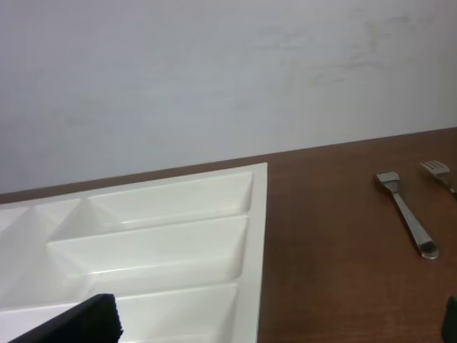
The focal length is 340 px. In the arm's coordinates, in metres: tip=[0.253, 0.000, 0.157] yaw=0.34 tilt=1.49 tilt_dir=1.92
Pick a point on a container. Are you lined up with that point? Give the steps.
Container: at (259, 241)
Going straight down, the gripper lands: below the picture
Gap right in the picture ~ -0.031 m
Gap up in the picture ~ 0.164 m
Picture right, in the arm's axes = (cos(yaw), sin(yaw)) = (cos(0.34), sin(0.34)) = (0.943, 0.333)
Picture up, in the arm's axes = (-sin(yaw), cos(yaw)) = (-0.333, 0.943)
Move = gap right * picture right + gap up * picture up = -0.031 * (0.943, 0.333) + 0.164 * (-0.333, 0.943) = (-0.084, 0.144) m
Goal = tip + move = (0.253, 0.000) + (-0.084, 0.144) = (0.169, 0.144) m
Distance to move = sqrt((-0.084)**2 + 0.144**2) = 0.167 m
Lined up (within 0.02 m)? 0.167 >= 0.02, so no
